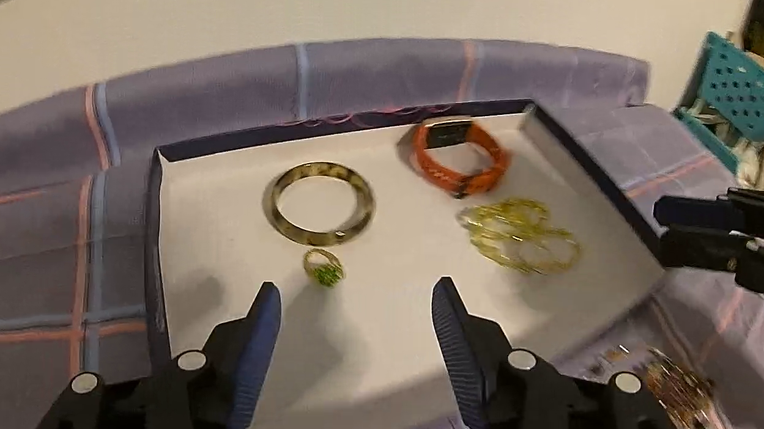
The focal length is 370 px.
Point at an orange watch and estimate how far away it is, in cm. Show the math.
Location: (446, 131)
Opposite edges: (418, 125), (496, 184)
Size in pixels = sqrt((496 - 418)^2 + (184 - 125)^2) = 98 px
Actual size ≈ 6.8 cm
Depth = focal length * actual size / size in pixels = 370 * 6.8 / 98 = 25.7 cm
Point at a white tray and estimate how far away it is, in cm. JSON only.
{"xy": [358, 368], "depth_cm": 16.0}
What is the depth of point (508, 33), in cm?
35.6
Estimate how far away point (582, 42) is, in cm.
39.9
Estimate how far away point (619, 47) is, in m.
0.431
